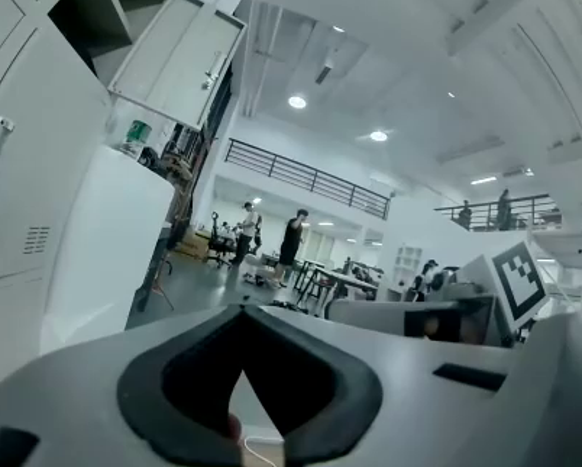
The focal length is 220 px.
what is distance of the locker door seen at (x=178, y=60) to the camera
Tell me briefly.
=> The locker door seen at (x=178, y=60) lies at roughly 16.2in from the camera.
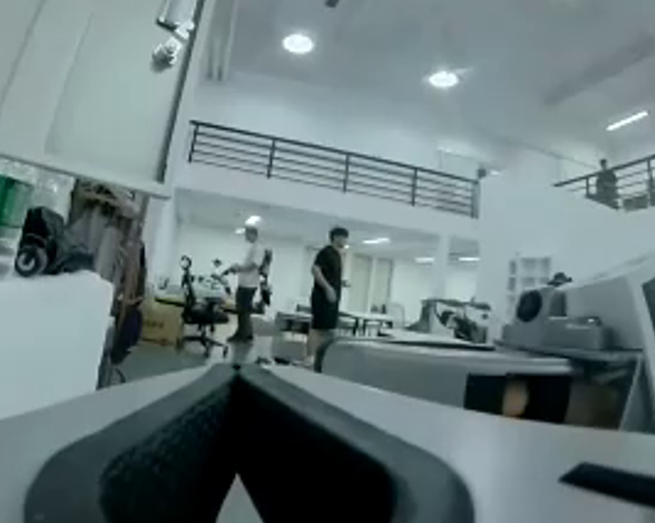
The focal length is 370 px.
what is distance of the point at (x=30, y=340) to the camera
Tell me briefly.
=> The point at (x=30, y=340) lies at roughly 15.2in from the camera.
